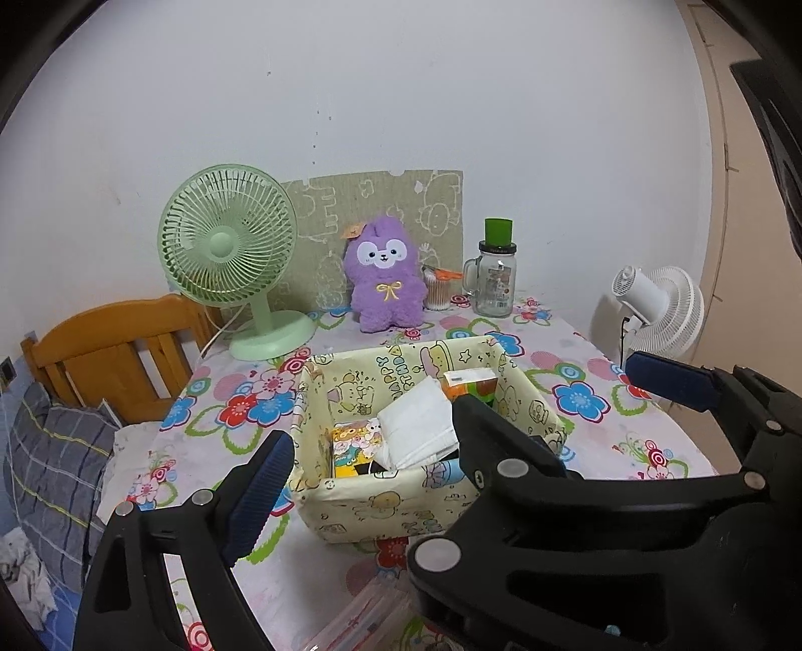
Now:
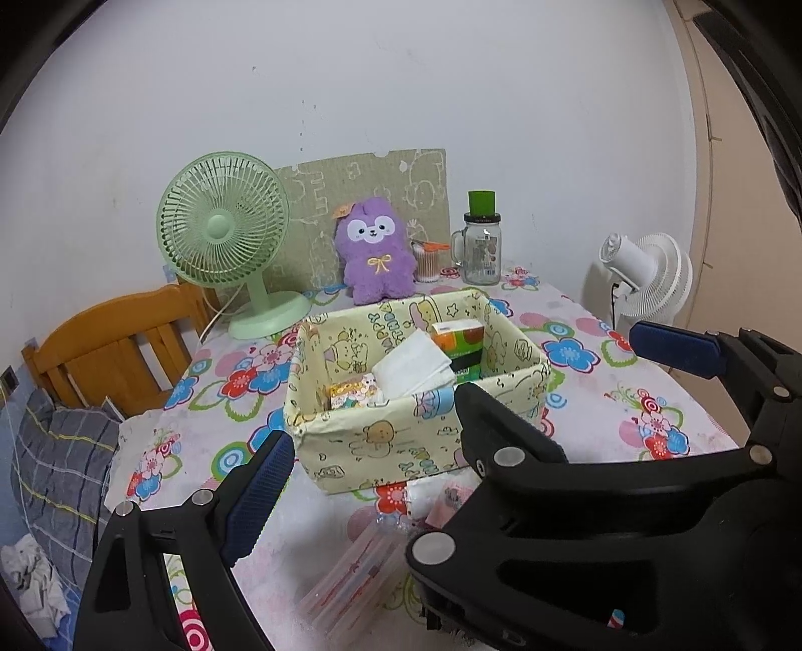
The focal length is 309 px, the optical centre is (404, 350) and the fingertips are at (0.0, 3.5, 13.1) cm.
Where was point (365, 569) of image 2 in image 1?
[365, 625]
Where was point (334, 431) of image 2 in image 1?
[338, 499]
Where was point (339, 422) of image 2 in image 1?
[344, 492]
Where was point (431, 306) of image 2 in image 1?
[443, 351]
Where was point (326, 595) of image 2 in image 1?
[325, 647]
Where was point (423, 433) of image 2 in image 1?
[430, 499]
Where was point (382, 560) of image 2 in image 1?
[382, 617]
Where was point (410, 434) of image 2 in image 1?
[416, 501]
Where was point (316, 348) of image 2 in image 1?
[319, 390]
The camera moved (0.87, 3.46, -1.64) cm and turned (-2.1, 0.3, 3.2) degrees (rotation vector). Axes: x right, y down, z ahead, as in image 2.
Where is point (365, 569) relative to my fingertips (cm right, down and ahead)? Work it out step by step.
Same point in image 1: (365, 625)
Lens distortion: too large to triangulate
Depth by eye ≈ 16.8 cm
Right of the camera ≈ -2.6 cm
Down from the camera ≈ 14.7 cm
From the fingertips = (right, down, depth) - fingertips = (-2.6, 14.7, 16.8) - (0.0, 3.5, 13.1) = (-2.6, 11.2, 3.7) cm
Is that point where the fingertips would close? no
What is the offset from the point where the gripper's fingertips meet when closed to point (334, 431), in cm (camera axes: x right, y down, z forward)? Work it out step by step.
Same point in image 1: (338, 499)
Lens distortion: too large to triangulate
Depth by eye ≈ 18.8 cm
Right of the camera ≈ -4.4 cm
Down from the camera ≈ 5.2 cm
From the fingertips = (right, down, depth) - fingertips = (-4.4, 5.2, 18.8) - (0.0, 3.5, 13.1) = (-4.4, 1.7, 5.7) cm
Is that point where the fingertips would close? no
